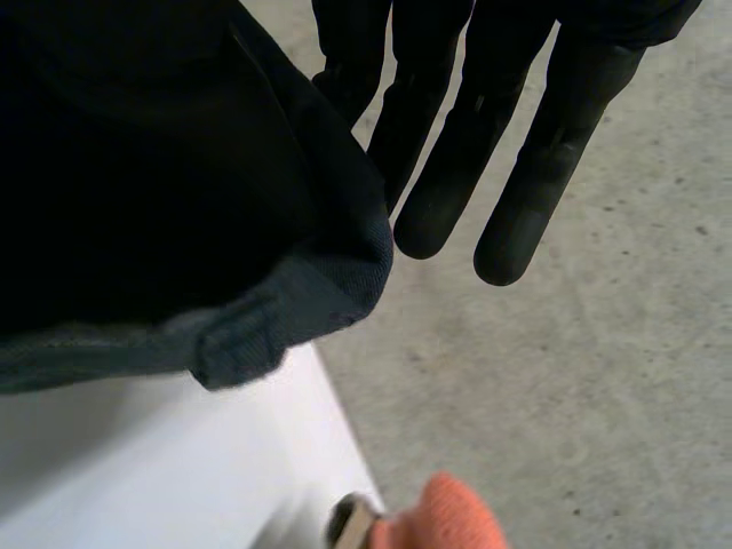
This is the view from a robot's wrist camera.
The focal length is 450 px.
[INFO] farther target (pixel column 152, row 439, pixel column 368, row 337): pixel column 368, row 337
[INFO] extra camera distance pixel column 663, row 421 compared to pixel column 170, row 407: 22.6 centimetres
[INFO] range pixel column 368, row 337 to pixel column 152, row 439: 32.7 centimetres
[INFO] straight-line distance pixel column 170, row 407 to pixel column 411, row 421: 34.0 centimetres
